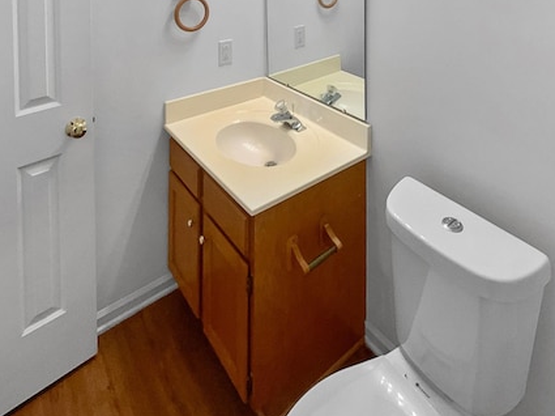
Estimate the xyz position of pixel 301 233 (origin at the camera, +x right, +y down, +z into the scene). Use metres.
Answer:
(0.07, 0.08, 1.51)

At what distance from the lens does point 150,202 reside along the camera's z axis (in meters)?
2.05

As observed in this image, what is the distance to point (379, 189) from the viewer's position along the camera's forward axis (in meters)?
1.64

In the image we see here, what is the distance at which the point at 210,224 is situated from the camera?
167 cm

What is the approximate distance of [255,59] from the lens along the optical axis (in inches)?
83.6

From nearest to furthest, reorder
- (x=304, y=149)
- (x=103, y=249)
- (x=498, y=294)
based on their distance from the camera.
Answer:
(x=498, y=294), (x=304, y=149), (x=103, y=249)

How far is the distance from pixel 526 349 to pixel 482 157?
0.47 meters

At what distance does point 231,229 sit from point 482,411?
0.83 metres

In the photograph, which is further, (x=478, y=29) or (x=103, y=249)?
(x=103, y=249)

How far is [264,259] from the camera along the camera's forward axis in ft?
4.70

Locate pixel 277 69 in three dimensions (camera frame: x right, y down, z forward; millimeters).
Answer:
(3, -588, 2085)

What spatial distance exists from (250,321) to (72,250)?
0.70m

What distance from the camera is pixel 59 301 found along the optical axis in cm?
179

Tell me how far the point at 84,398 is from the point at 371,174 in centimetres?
125

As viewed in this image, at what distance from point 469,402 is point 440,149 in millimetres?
655

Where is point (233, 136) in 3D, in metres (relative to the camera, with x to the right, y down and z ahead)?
(-0.17, -0.28, 1.96)

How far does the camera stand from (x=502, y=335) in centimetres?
101

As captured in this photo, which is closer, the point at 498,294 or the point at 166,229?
the point at 498,294

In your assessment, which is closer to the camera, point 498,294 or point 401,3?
point 498,294

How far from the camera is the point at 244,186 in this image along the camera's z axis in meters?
1.45

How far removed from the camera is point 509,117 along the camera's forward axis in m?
1.11

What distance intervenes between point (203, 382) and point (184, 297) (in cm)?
42

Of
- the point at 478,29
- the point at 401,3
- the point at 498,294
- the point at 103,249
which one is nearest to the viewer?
the point at 498,294
